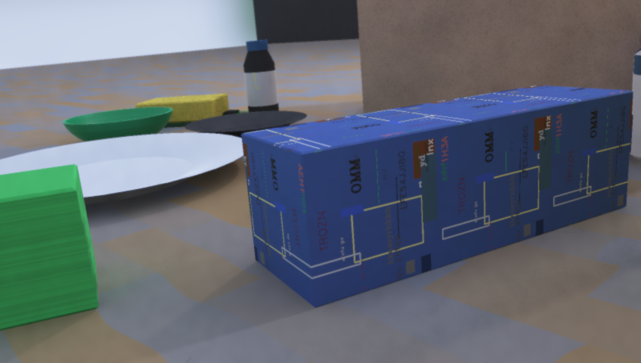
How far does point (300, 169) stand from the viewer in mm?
231

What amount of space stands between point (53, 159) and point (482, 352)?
0.485 meters

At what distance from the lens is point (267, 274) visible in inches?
11.19

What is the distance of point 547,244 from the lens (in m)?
0.293

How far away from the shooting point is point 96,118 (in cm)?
73.2

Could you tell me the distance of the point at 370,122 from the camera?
28.3 cm

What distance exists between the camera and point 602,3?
1.471 feet

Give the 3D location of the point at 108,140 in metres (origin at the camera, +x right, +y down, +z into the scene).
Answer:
(-0.224, -0.044, 0.611)

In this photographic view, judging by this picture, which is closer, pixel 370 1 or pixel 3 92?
pixel 370 1

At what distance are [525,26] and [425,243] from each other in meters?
0.275

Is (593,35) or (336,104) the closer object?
(593,35)

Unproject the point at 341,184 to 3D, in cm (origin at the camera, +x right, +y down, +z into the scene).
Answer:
(0.9, 0.1, 23.9)

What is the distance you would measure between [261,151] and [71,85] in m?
1.726

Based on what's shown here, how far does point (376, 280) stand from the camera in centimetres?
25.8

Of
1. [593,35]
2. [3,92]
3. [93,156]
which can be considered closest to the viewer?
[593,35]

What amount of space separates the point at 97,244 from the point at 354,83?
2.896 feet

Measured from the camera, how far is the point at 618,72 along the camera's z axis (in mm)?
459
